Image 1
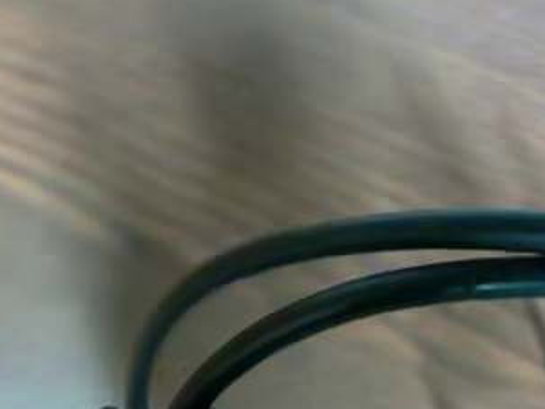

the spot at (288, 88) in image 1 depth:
26.8 centimetres.
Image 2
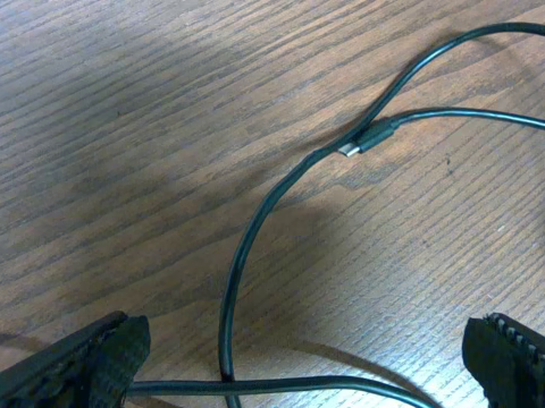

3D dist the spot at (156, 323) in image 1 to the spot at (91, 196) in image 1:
5.8 centimetres.
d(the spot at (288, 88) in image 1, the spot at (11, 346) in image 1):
16.0 centimetres.
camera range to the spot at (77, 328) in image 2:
16.2 centimetres.
